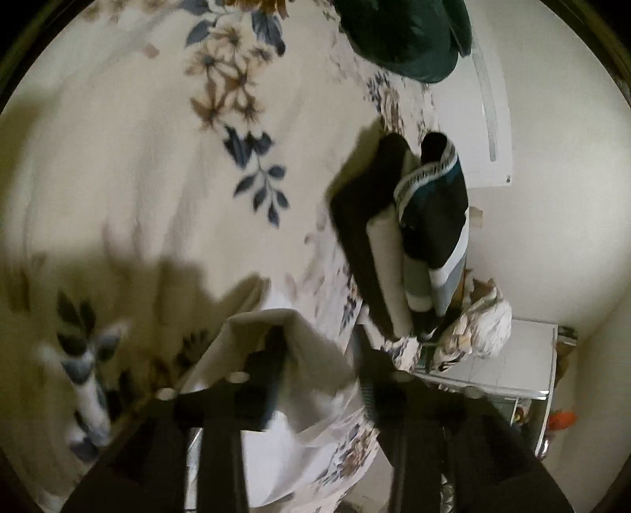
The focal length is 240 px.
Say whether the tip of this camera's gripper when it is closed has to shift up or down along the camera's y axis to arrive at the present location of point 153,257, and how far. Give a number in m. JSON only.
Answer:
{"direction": "up", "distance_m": 0.039}

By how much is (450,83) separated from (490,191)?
2.746 feet

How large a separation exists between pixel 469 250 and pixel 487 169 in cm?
88.4

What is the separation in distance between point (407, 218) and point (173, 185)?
0.22 metres

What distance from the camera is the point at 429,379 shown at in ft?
7.78

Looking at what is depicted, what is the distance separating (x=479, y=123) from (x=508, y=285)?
1.73 meters

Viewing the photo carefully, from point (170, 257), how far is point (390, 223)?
216 mm

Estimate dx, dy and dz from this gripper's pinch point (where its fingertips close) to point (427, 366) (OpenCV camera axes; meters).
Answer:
(0.973, 0.841, 1.736)

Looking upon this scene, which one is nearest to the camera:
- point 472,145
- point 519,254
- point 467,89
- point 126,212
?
point 126,212

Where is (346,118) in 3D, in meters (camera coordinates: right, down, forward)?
(0.027, -0.148, 0.206)

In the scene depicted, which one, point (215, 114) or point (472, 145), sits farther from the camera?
point (472, 145)

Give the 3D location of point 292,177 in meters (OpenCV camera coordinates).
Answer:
(-0.018, -0.062, 0.157)

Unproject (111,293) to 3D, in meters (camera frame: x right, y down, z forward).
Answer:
(-0.086, 0.011, 0.072)

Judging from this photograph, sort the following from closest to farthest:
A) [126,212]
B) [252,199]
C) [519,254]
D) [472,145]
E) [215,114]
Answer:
1. [126,212]
2. [215,114]
3. [252,199]
4. [472,145]
5. [519,254]

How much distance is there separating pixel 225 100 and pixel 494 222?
203.9 cm

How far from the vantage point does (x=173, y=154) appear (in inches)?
3.40

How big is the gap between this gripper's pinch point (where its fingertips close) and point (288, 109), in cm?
14.8

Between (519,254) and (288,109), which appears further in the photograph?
(519,254)

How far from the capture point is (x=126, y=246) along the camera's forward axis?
0.248 ft

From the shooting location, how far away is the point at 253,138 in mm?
124

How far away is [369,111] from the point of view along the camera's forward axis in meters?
0.25

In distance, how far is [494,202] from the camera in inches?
54.74

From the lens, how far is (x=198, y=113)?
9.1cm

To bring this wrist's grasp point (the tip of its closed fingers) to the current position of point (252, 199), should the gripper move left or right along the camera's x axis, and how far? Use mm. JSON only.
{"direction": "left", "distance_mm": 37}

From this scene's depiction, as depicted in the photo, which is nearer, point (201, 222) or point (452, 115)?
point (201, 222)

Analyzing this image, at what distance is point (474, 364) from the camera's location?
7.115ft

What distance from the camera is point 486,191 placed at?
1361 millimetres
